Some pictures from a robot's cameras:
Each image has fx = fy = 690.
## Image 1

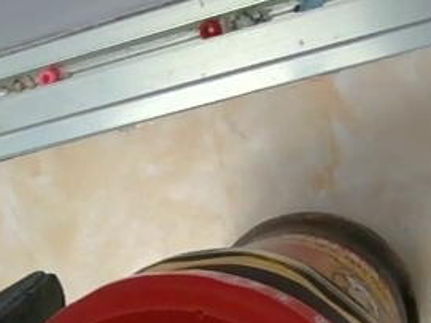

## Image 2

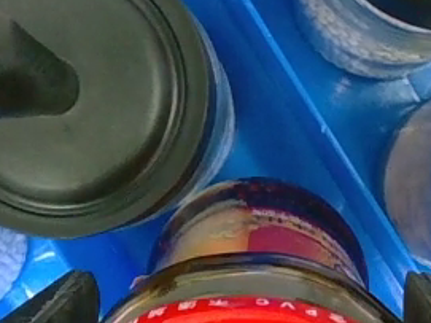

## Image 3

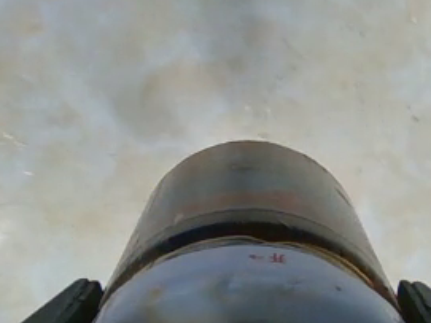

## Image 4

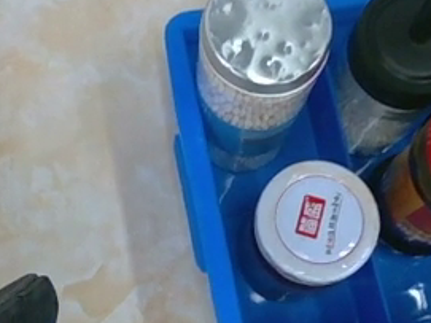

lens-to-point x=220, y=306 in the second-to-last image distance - 9.8 centimeters.
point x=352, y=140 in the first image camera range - 22.2 centimeters.
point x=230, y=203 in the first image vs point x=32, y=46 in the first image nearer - Point x=230, y=203 in the first image.
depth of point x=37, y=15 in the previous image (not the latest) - 24.4 centimeters.
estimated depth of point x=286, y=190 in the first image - 22.9 centimeters.
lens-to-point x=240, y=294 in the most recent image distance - 41.8 centimeters.
